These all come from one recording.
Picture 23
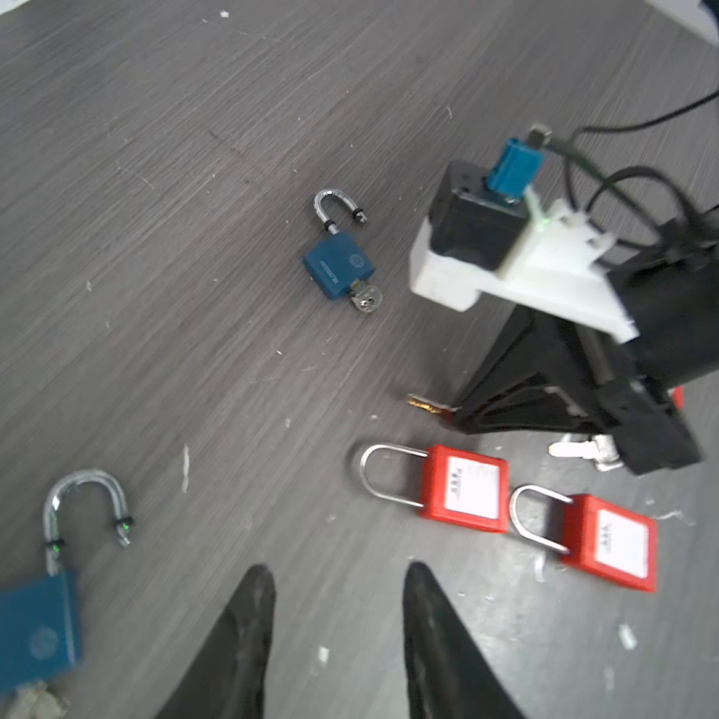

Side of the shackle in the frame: left.
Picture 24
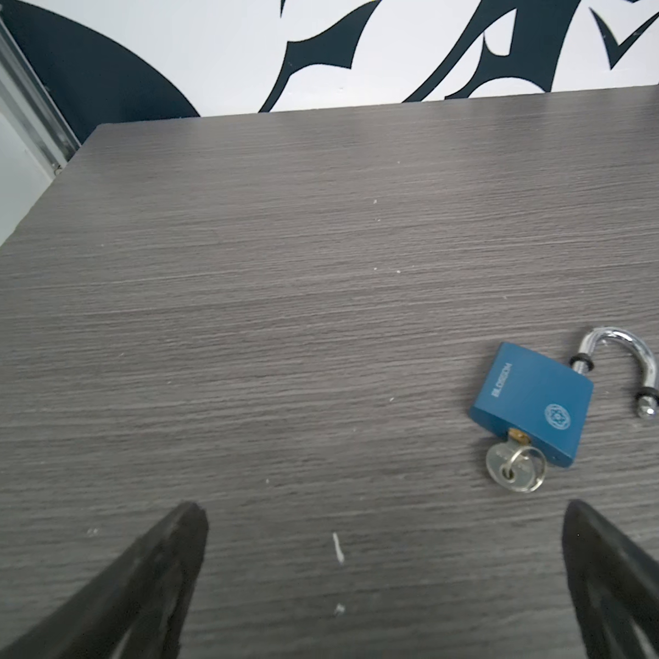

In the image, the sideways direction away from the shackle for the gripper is left.
